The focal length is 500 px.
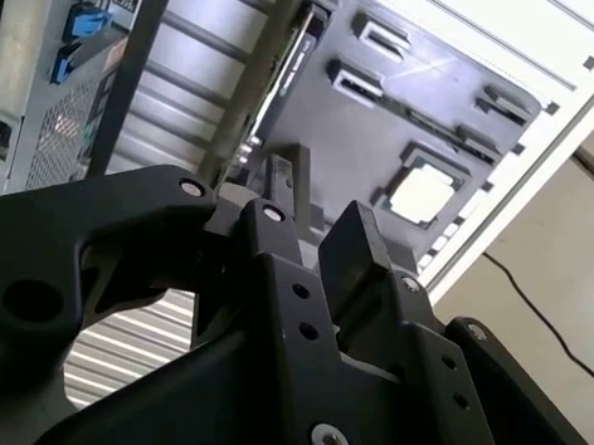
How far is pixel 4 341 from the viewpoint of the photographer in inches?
2.36

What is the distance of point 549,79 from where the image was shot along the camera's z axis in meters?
0.375

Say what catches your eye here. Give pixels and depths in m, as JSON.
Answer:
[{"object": "tray", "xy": [397, 131], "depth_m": 0.391}]

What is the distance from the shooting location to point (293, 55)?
0.290m

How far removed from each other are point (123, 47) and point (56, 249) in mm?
305

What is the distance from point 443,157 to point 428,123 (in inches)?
1.29

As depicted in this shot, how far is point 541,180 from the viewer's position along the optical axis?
1.381 feet

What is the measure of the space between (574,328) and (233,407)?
1909 mm

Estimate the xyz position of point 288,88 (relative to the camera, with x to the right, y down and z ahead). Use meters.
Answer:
(-0.005, -0.081, 0.302)

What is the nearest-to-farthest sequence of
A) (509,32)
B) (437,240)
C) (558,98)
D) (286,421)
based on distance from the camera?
(286,421) < (509,32) < (558,98) < (437,240)

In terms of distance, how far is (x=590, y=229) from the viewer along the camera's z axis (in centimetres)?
146.3

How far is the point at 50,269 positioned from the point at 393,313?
0.228ft

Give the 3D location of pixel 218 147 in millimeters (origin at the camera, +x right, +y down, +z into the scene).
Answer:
(-63, -60, 400)

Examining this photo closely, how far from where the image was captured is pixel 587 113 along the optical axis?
390mm

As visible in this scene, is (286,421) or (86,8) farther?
(86,8)

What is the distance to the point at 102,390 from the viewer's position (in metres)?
0.567

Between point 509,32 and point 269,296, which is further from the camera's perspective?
point 509,32

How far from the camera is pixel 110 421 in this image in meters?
0.059
